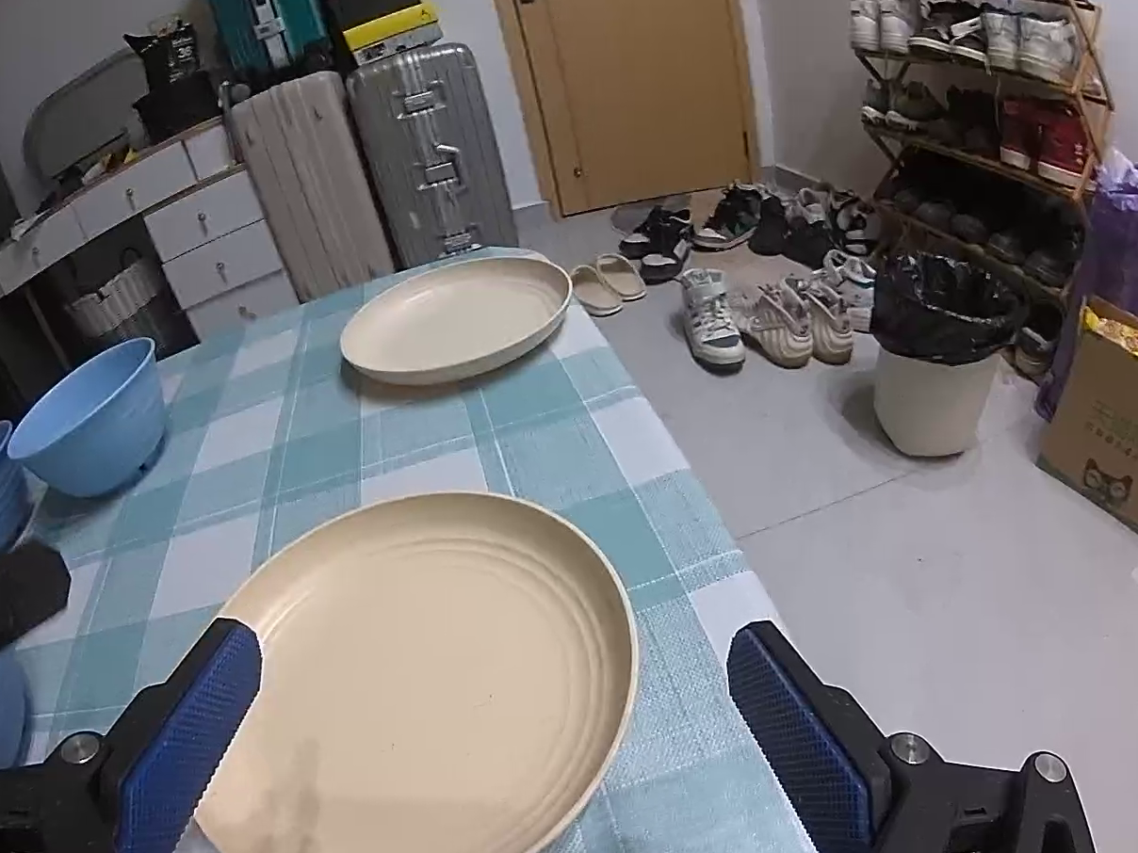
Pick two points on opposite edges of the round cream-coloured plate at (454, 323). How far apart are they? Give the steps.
Actual size ≈ 19.4 cm
Opposite edges: (342, 350), (571, 293)
Apparent size = √((571 − 342)² + (350 − 293)²) = 236 px
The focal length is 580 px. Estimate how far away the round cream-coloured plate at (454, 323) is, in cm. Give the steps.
Depth = focal length × actual size ÷ apparent size = 580 × 19.4 ÷ 236 = 47.7 cm
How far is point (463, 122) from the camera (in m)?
1.31
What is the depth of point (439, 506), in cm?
27.8
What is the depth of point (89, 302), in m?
1.36
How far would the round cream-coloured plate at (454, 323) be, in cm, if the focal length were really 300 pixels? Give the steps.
Depth = focal length × actual size ÷ apparent size = 300 × 19.4 ÷ 236 = 24.7 cm
